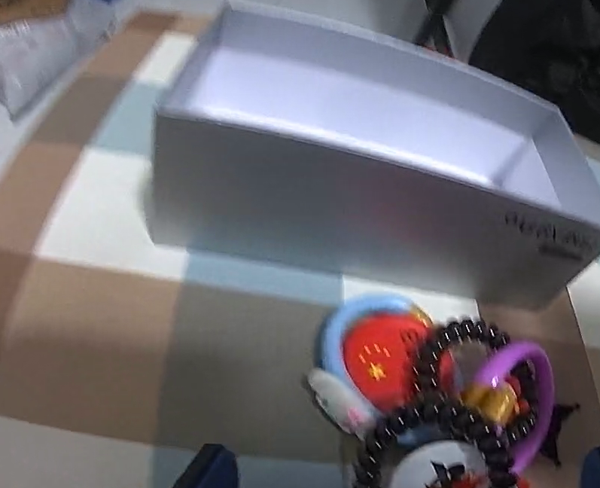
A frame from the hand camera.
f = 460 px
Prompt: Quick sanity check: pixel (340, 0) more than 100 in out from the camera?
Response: No

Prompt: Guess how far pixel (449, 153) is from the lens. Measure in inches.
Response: 9.6 in

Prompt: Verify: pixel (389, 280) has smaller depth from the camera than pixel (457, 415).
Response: No

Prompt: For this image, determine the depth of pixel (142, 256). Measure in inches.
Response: 6.8 in

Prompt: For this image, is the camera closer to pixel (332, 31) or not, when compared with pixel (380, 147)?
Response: Yes

